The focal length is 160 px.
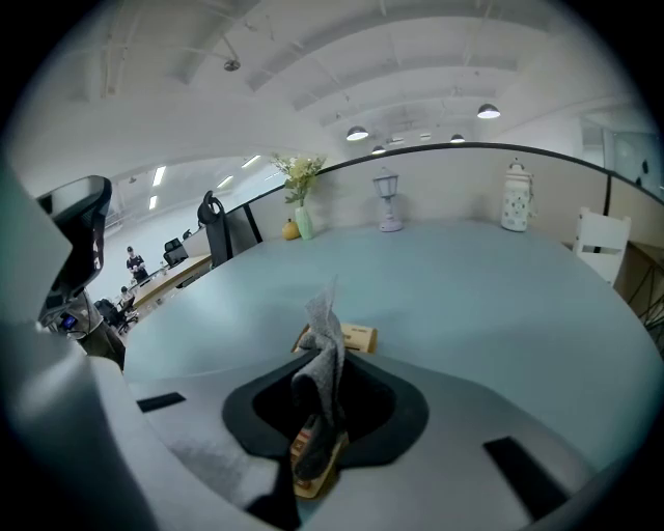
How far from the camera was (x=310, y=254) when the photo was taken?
0.428m

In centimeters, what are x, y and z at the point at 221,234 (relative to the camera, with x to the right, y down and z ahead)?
(-62.5, -19.8, 76.0)

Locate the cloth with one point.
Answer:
(327,333)

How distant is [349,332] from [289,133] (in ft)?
14.035

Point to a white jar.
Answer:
(516, 208)

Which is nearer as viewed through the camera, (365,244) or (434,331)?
(434,331)

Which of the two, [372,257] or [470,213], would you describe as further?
[470,213]

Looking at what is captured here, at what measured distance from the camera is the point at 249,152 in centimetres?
222.6

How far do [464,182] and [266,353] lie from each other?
657 millimetres

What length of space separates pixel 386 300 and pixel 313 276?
15.7 centimetres

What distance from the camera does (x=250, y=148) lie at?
221.2cm

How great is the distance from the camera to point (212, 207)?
74.6cm

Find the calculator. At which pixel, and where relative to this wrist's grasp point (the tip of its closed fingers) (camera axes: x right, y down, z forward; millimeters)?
(352, 337), offset (25, 11, 36)

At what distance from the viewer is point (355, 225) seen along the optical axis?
606 millimetres

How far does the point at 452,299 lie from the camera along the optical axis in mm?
167

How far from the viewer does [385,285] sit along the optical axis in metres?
0.229

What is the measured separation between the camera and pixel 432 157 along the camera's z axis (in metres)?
0.383

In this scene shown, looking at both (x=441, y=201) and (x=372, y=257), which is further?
(x=441, y=201)

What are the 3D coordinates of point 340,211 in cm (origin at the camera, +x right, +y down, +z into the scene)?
(3.1, -23.9, 60.9)

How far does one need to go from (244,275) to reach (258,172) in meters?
5.141

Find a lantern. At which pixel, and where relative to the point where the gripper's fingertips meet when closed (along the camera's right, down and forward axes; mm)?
[389,215], offset (178, -220, 339)
